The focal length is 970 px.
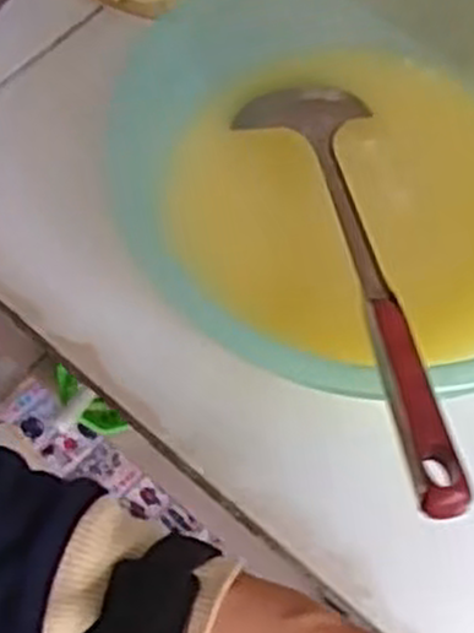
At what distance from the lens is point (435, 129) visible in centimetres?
65.6

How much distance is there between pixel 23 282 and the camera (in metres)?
0.63

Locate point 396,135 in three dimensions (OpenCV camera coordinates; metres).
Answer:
(0.107, -0.122, 0.659)

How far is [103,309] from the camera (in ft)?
2.08

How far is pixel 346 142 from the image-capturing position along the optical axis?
662 mm

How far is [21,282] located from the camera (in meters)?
0.63

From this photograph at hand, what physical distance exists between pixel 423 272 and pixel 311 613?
0.30 metres

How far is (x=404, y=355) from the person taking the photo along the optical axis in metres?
0.49

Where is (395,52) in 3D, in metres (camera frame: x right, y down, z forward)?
(0.111, -0.186, 0.687)

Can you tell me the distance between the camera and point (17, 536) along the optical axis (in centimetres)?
38.6

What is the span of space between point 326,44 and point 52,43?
21.4 centimetres

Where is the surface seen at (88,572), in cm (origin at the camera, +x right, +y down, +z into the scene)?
(-5.9, 10.1, 38.3)

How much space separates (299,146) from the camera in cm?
60.8

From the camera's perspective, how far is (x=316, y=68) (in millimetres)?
673

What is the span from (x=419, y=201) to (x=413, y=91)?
0.292 feet
